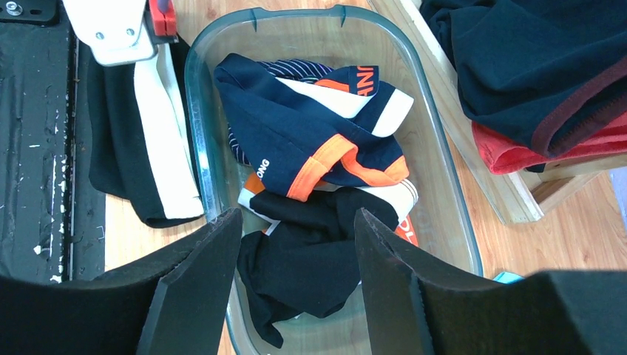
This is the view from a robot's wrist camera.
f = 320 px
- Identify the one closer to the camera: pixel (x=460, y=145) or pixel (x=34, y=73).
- Pixel (x=34, y=73) is closest.
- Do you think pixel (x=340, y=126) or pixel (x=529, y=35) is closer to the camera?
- Should be pixel (x=340, y=126).
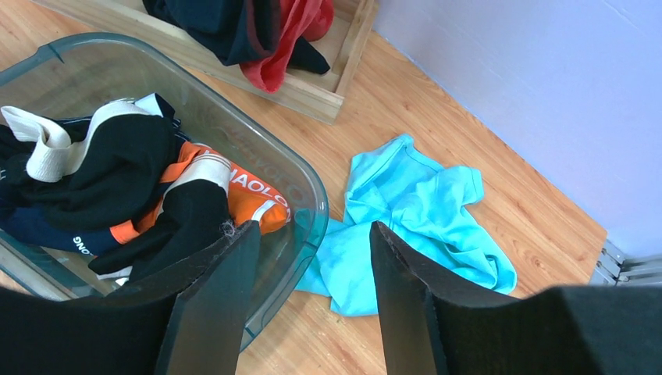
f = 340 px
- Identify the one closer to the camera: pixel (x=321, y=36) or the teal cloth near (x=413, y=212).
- The teal cloth near (x=413, y=212) is closest.
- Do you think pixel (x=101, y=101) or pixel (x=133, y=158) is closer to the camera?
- Should be pixel (x=133, y=158).
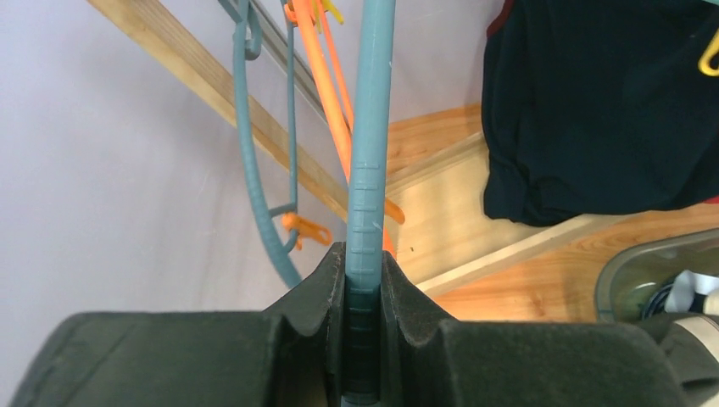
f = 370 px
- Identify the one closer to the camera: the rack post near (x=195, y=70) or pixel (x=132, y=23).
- Pixel (x=132, y=23) is closest.
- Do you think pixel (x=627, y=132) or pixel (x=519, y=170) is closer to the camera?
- Should be pixel (x=627, y=132).
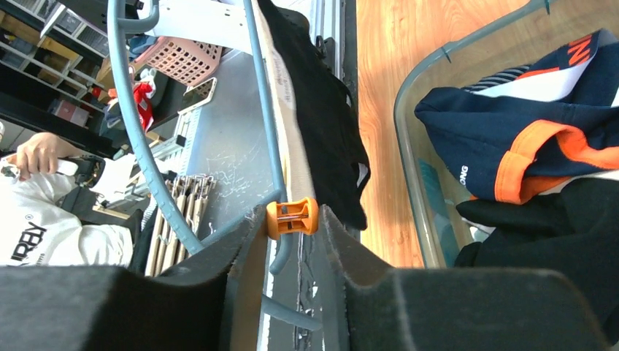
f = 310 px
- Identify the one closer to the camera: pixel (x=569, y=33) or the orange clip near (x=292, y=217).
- The orange clip near (x=292, y=217) is closest.
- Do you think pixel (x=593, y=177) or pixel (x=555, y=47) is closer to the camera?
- Should be pixel (x=593, y=177).
